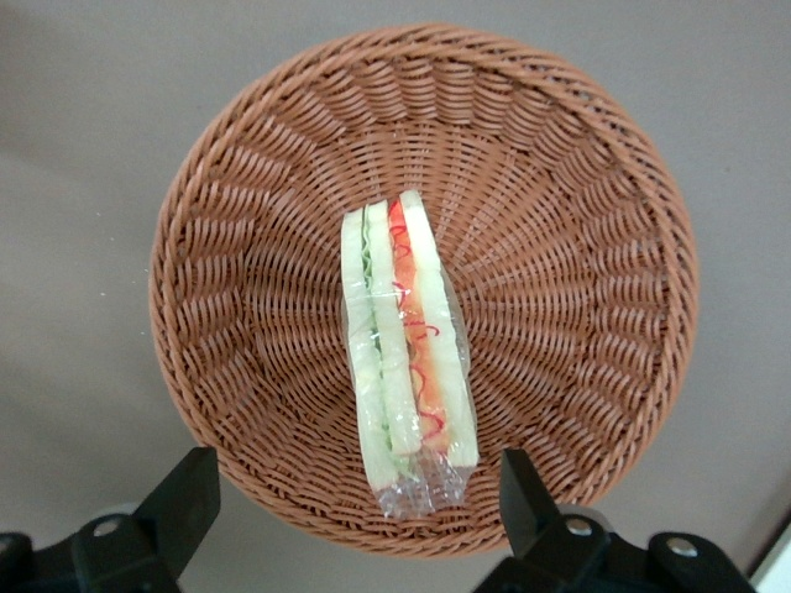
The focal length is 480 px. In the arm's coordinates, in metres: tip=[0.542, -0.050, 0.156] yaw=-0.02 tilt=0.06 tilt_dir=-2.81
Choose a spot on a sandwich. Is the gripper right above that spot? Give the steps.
Sandwich: pixel (409, 352)
Spot straight below the gripper: (375, 407)
Gap right in the picture ≈ 0.015 m
Gap up in the picture ≈ 0.020 m
Picture right, in the arm's axes = (cos(yaw), sin(yaw)) = (cos(-0.02), sin(-0.02)) = (1.000, -0.020)
Picture up, in the arm's axes = (-sin(yaw), cos(yaw)) = (0.020, 1.000)
Move = gap right × picture right + gap up × picture up = 0.015 × (1.000, -0.020) + 0.020 × (0.020, 1.000) = (0.015, 0.020) m
New position = tip + move = (0.542, -0.050) + (0.015, 0.020) = (0.557, -0.030) m
Length of the move = √(0.015² + 0.020²) = 0.025 m
Lined up (within 0.02 m)? 0.025 ≥ 0.02, so no
